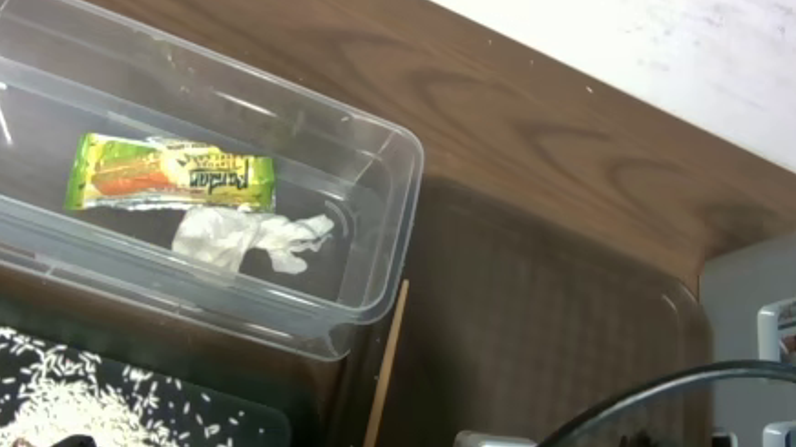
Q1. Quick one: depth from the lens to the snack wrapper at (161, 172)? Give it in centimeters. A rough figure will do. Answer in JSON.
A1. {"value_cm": 41}

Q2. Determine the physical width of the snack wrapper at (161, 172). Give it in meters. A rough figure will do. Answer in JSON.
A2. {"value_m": 0.05}

